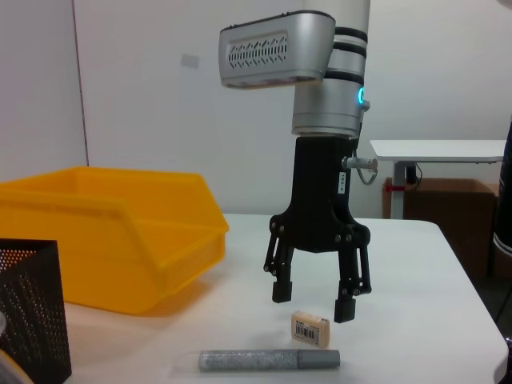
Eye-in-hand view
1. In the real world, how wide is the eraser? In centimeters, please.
3.4
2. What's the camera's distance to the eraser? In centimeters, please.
41.5
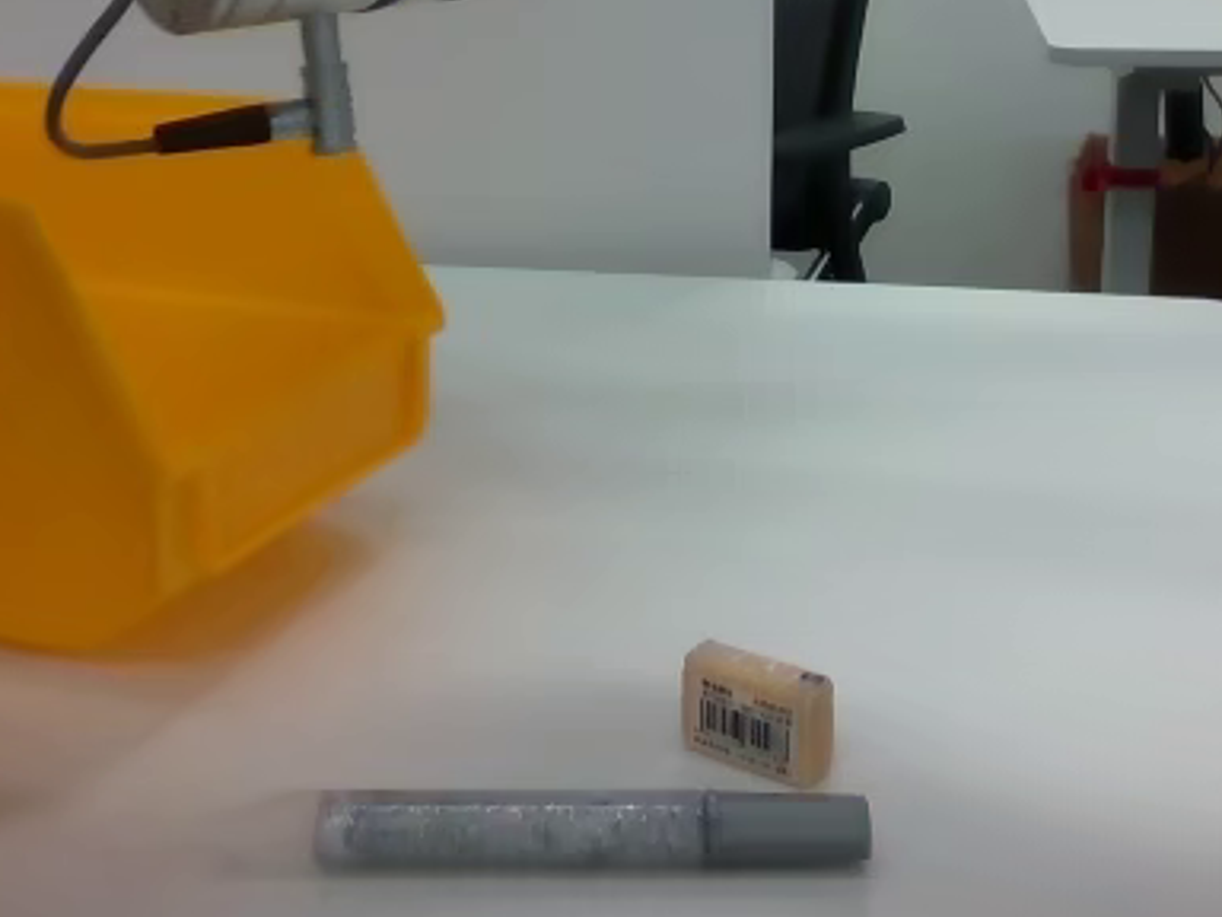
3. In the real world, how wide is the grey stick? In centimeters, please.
1.5
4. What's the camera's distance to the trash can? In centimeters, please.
45.5
